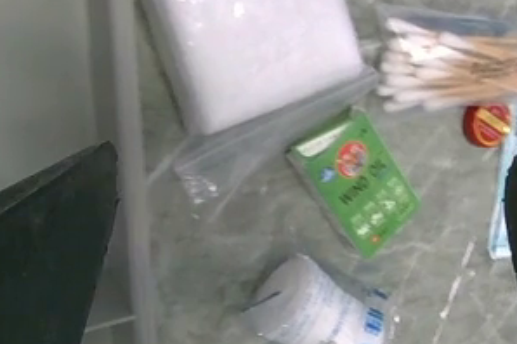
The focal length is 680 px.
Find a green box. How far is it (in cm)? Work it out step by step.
Location: (344, 160)
Edges: (325, 206), (391, 158)
Size in the image = sqrt((391 - 325)^2 + (206 - 158)^2) = 82 px
Real size ≈ 3.5 cm
Distance = focal length * real size / size in the image = 680 * 3.5 / 82 = 29.0 cm
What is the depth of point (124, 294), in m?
0.225
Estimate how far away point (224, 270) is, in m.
0.272
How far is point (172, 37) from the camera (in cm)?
22.4
